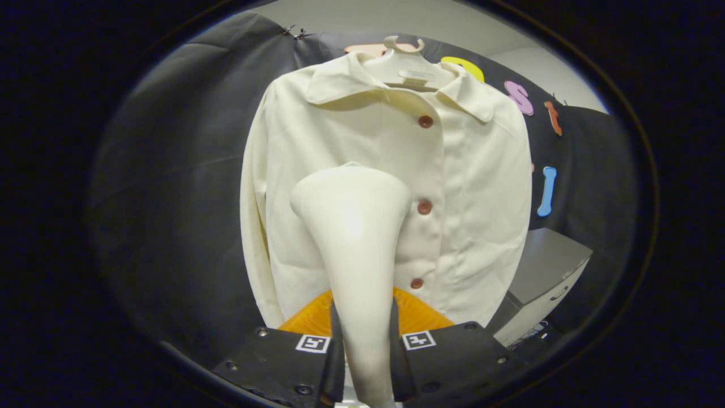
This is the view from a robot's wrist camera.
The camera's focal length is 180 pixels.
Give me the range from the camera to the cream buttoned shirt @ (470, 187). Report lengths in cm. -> ~17.9 centimetres.
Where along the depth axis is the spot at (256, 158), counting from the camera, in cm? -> ~17.8 centimetres.
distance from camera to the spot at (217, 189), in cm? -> ~28.0 centimetres.
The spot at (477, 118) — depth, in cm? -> ~16.2 centimetres.
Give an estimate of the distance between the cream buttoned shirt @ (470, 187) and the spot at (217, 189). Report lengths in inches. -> ~17.3 inches.
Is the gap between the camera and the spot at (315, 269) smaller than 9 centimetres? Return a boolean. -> False
